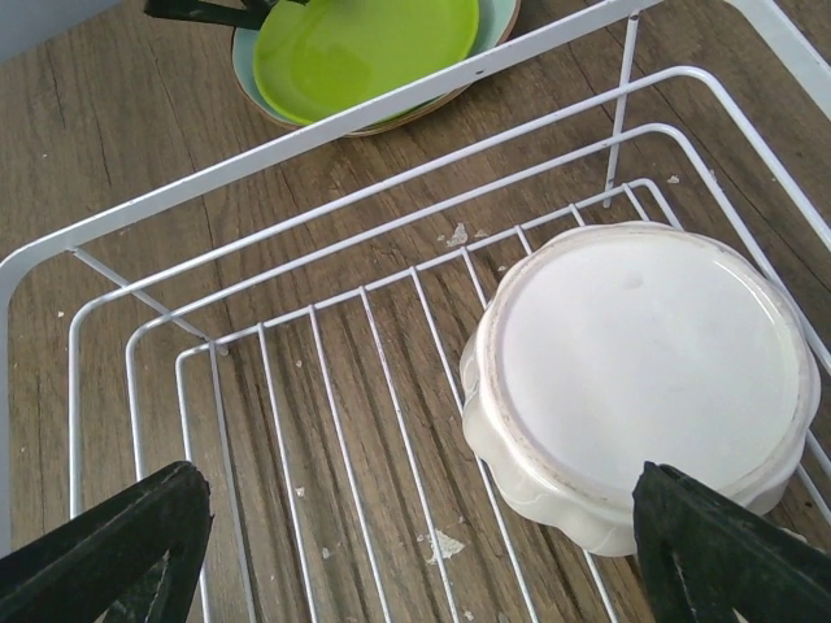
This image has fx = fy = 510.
- For the plate at (x=243, y=39) to end up at the rack at (x=781, y=33), does it shift right or left?
[a] left
[b] right
- [b]
- In the photo, is the dish at (x=632, y=344) further right or further left than the rack at (x=781, y=33)?
[a] left
[b] right
- [a]
- Considering only the image's vertical axis, to reach the dish at (x=632, y=344), which way does the rack at (x=781, y=33) need to move?
[a] up
[b] down
- [b]
- Toward the plate at (x=243, y=39) in the image: is the dish at (x=632, y=344) moved up or down?
[a] down
[b] up
- [b]
- Moving the rack at (x=781, y=33) so it sits at the plate at (x=243, y=39): farther from the camera, or closer to the camera?
[a] farther
[b] closer
- [a]
- The dish at (x=632, y=344) is the goal; which way does the plate at (x=243, y=39) move relative to the camera: farther or closer?
[a] closer
[b] farther
- [a]
